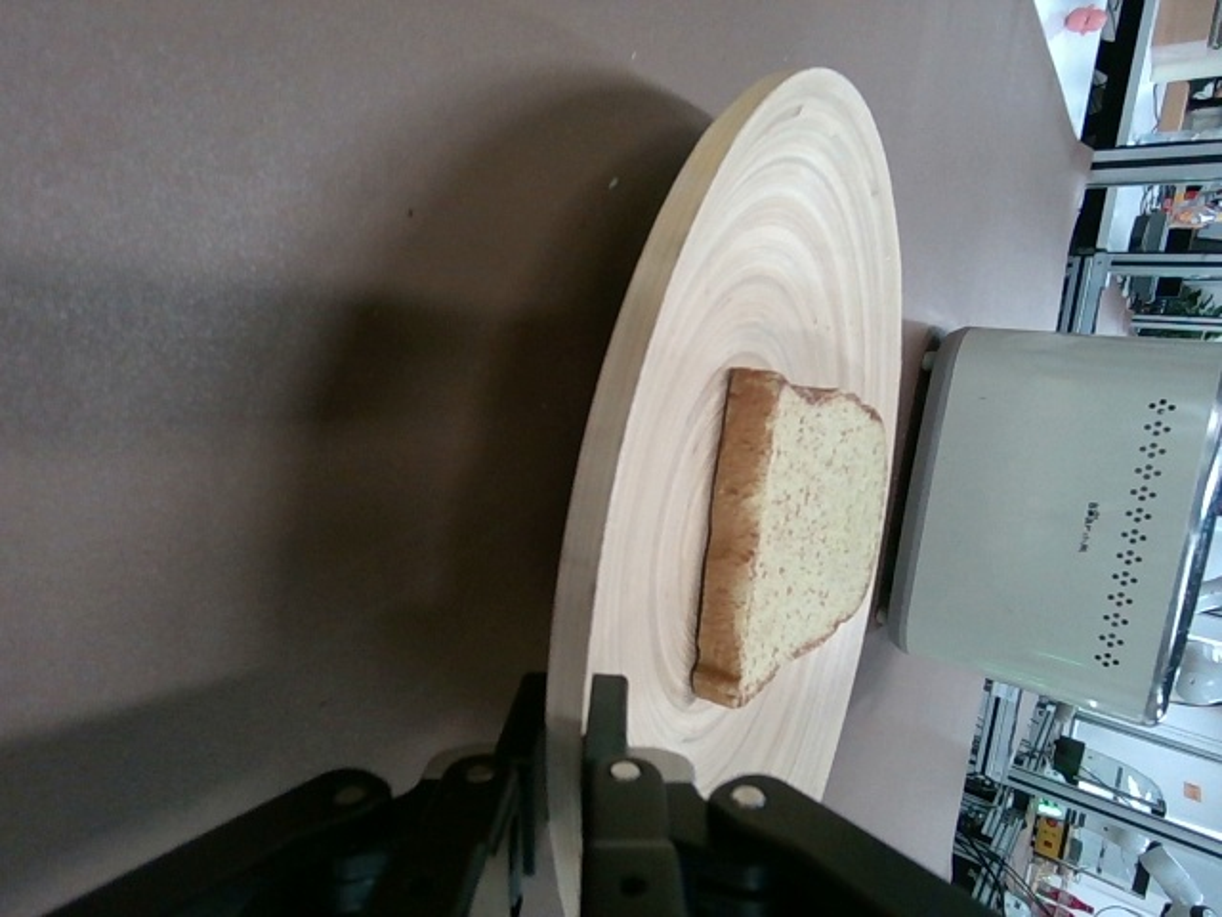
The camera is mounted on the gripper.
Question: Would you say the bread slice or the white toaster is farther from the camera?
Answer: the white toaster

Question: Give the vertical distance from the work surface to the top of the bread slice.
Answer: approx. 43 mm

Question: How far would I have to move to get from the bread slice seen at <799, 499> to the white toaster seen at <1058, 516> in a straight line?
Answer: approx. 284 mm

